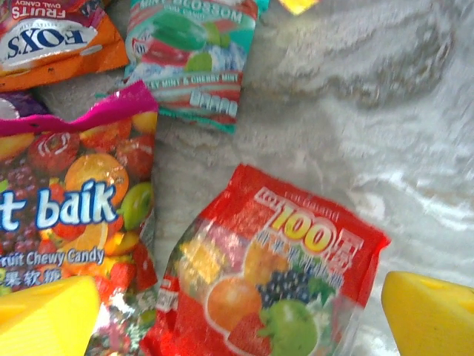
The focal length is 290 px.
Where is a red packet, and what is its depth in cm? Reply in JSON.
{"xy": [266, 290], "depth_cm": 18.3}
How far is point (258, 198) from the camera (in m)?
0.21
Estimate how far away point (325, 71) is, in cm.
26.6
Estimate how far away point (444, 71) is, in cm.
25.5
